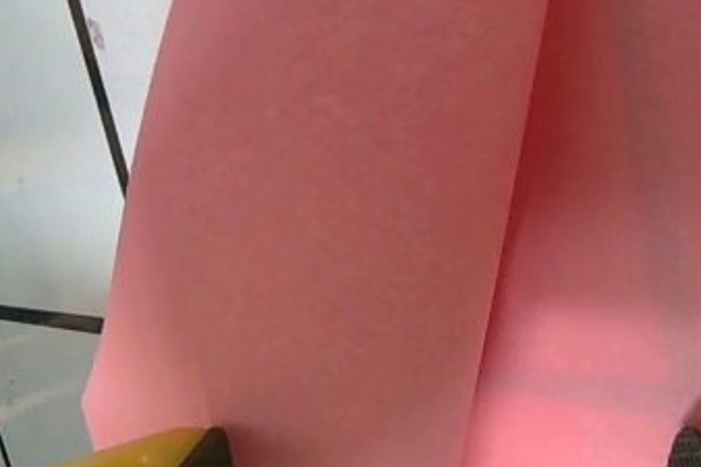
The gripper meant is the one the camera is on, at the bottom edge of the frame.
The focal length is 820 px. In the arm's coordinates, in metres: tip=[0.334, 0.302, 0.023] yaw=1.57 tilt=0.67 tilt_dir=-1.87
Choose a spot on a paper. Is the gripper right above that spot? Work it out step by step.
Paper: pixel (650, 71)
Where the gripper would land: (459, 465)
Gap right in the picture ~ 0.015 m
Gap up in the picture ~ 0.044 m
Picture right, in the arm's axes = (cos(yaw), sin(yaw)) = (cos(1.57), sin(1.57)) = (0.001, 1.000)
Picture up, in the arm's axes = (-sin(yaw), cos(yaw)) = (-1.000, 0.001)
Move = gap right * picture right + gap up * picture up = 0.015 * (0.001, 1.000) + 0.044 * (-1.000, 0.001) = (-0.044, 0.015) m
Goal = tip + move = (0.334, 0.302) + (-0.044, 0.015) = (0.290, 0.317) m
Distance to move = sqrt((-0.044)**2 + 0.015**2) = 0.046 m
Lined up (within 0.02 m)? 0.046 >= 0.02, so no
